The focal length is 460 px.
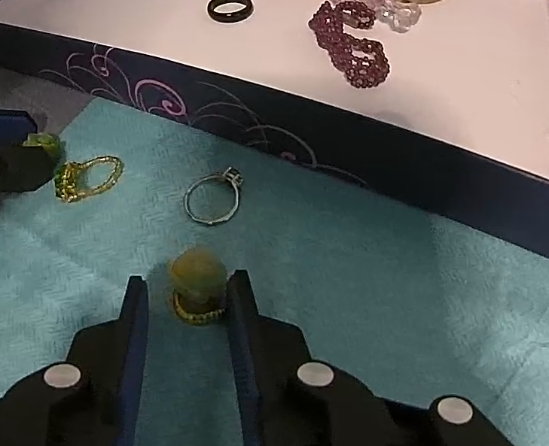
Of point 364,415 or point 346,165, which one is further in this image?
point 346,165

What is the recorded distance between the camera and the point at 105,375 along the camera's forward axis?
0.260ft

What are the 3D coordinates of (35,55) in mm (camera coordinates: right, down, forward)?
(-104, -73, 173)

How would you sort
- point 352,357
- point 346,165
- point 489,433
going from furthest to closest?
1. point 346,165
2. point 352,357
3. point 489,433

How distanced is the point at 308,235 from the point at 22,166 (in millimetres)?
99

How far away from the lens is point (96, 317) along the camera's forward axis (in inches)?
5.00

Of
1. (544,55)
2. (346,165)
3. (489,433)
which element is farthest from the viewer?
(544,55)

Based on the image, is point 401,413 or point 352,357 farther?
point 352,357

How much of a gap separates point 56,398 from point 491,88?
0.190m

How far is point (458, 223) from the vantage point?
14.2cm

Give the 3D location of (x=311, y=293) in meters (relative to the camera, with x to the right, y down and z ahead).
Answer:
(0.011, 0.020, 0.131)

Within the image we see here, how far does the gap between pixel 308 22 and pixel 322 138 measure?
90 millimetres

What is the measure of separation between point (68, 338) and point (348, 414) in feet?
0.288

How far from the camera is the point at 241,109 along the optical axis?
0.476 feet

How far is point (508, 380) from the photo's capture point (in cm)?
11.4

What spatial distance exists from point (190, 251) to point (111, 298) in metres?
0.029

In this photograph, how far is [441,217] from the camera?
143 millimetres

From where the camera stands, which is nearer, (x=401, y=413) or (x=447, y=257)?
(x=401, y=413)

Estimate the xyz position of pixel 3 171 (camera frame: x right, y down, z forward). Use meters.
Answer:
(-0.089, -0.016, 0.133)

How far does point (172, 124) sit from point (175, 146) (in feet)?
0.038

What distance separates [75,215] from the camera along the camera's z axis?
14.7 cm

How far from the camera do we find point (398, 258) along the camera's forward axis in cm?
13.7

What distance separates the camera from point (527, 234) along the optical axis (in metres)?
0.130
